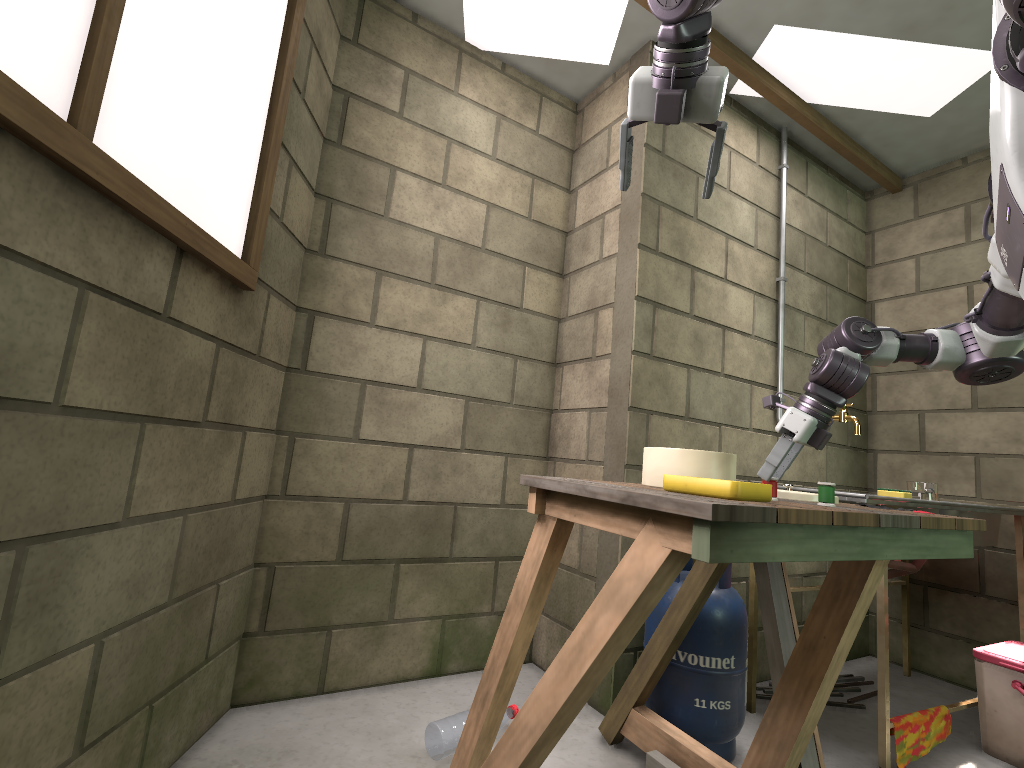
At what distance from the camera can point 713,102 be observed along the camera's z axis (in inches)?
23.31

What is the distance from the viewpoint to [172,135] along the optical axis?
951 mm

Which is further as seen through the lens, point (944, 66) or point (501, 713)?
point (944, 66)

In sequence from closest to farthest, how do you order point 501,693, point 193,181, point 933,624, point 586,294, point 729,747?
point 193,181 → point 501,693 → point 729,747 → point 586,294 → point 933,624

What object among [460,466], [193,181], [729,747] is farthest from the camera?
[460,466]

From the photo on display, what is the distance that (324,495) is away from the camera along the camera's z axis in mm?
1617

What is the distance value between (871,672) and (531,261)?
7.761 feet

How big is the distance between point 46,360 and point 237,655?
1.09 meters

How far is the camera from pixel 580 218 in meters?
2.16

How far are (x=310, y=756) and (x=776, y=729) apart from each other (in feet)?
3.62

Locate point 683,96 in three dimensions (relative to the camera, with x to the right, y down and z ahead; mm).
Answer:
(201, -337, 585)

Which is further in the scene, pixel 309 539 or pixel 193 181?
pixel 309 539

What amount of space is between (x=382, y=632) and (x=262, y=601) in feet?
1.33

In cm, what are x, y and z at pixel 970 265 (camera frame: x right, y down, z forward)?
(216.0, -55.8, 235.0)

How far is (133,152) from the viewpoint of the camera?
0.86 metres

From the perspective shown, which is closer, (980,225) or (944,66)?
(944,66)

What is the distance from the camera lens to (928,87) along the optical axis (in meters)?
2.04

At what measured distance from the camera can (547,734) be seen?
2.758ft

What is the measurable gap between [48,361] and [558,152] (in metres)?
2.01

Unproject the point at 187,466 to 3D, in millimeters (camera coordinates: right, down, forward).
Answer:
(-726, 185, 1116)

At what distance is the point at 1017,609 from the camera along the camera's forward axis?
80.43 inches

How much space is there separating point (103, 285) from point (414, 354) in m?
1.04

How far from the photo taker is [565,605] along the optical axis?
1854 millimetres
